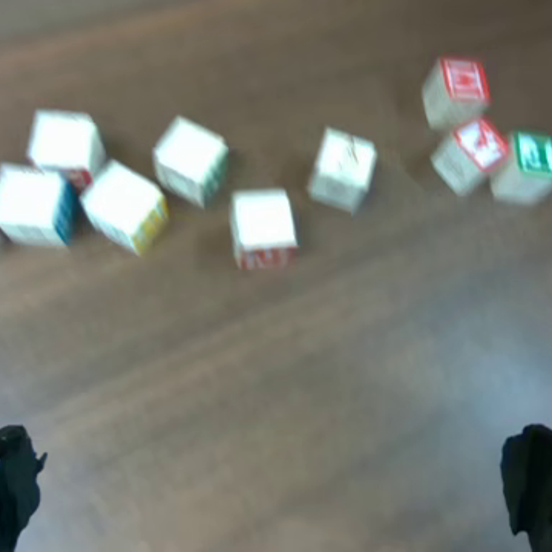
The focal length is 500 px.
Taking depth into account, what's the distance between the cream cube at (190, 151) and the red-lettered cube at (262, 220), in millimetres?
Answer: 58 mm
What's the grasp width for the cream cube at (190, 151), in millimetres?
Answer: 42 mm
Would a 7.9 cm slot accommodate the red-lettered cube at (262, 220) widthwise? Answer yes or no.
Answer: yes
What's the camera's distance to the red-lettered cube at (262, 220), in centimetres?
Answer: 27.0 cm
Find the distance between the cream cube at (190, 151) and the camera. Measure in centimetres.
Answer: 28.0 cm
